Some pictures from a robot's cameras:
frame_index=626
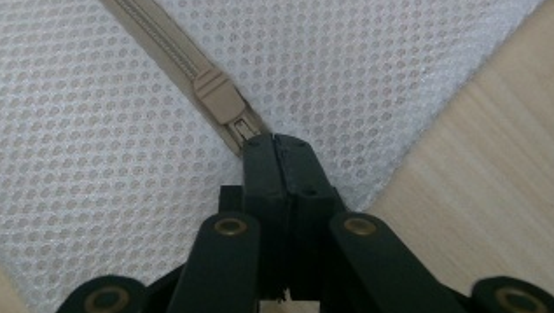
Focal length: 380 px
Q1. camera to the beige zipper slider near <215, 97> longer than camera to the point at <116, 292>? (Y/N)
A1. Y.

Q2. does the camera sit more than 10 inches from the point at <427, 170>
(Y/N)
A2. N.

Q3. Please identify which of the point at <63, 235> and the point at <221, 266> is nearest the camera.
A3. The point at <221, 266>.

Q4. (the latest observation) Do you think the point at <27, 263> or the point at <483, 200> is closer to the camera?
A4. The point at <27, 263>.

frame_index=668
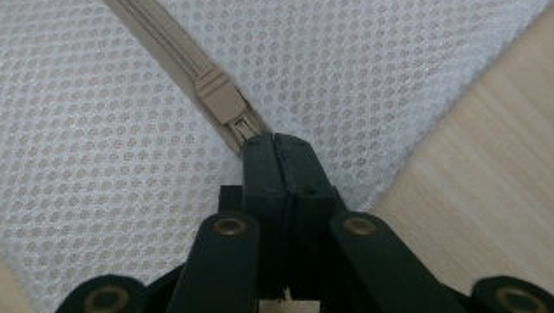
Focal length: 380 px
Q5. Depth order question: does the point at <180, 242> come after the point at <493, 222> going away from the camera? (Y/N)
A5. N.

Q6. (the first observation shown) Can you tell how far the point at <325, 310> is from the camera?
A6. 2.8 inches.

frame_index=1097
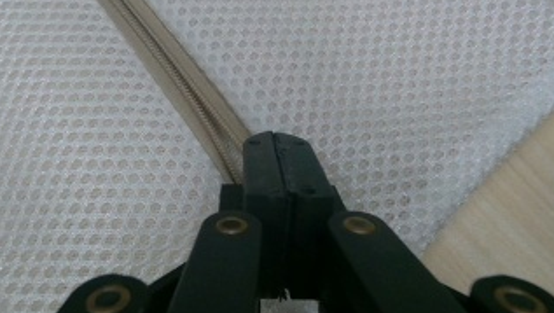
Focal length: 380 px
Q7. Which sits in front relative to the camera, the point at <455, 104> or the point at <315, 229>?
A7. The point at <315, 229>.

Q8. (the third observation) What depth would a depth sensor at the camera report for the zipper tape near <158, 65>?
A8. 4.7 inches.

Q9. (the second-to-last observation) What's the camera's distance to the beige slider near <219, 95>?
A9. 4.3 inches.

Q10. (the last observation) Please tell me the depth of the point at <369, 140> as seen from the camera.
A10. 4.6 inches.

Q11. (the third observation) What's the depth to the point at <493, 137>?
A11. 4.8 inches.

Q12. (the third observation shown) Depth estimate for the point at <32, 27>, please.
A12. 4.7 inches.

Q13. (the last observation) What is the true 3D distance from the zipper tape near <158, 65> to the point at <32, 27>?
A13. 1.8 inches.

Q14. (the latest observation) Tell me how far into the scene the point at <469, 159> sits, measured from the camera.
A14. 4.7 inches.

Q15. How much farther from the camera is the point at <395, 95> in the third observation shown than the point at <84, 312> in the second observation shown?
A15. 2.8 inches.

